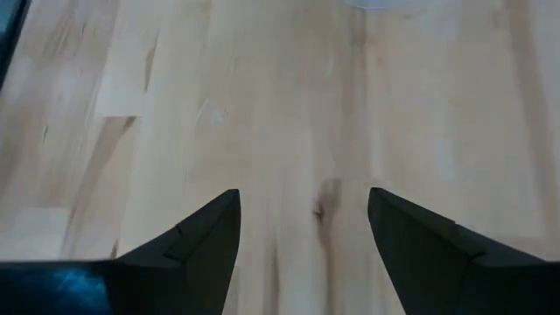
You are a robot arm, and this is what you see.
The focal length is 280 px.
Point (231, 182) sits 19.1 cm from the camera.
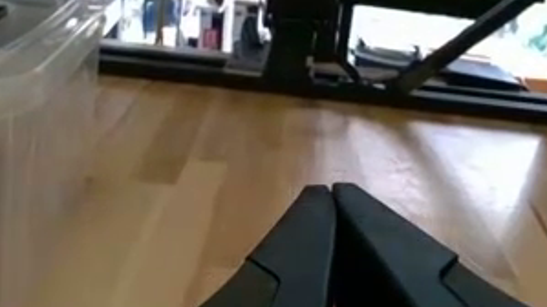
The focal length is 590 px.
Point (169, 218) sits 43.2 cm from the camera.
